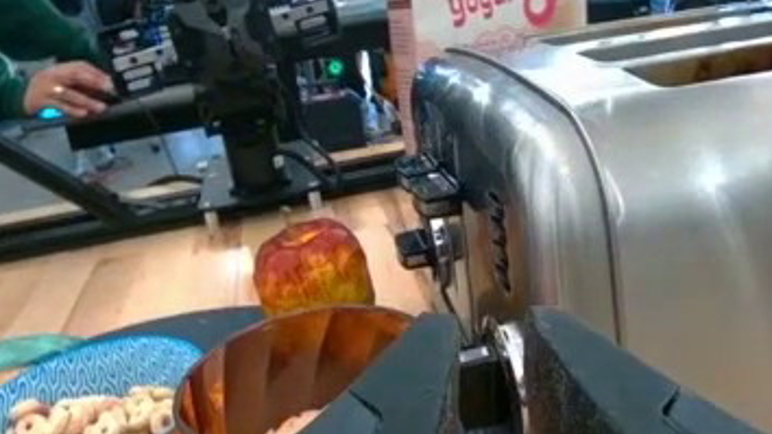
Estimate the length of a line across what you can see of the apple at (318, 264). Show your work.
Physical span ≈ 6.8 cm
Endpoints: (254, 272), (365, 259)
Apparent span = √((365 − 254)² + (272 − 259)²) = 112 px
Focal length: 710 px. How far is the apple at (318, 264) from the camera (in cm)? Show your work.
Distance = focal length × physical span ÷ apparent span = 710 × 6.8 ÷ 112 = 43.1 cm
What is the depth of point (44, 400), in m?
0.369
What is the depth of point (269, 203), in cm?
73.3
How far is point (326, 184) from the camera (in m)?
0.747
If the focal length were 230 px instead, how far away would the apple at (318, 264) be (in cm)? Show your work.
Distance = focal length × physical span ÷ apparent span = 230 × 6.8 ÷ 112 = 14.0 cm
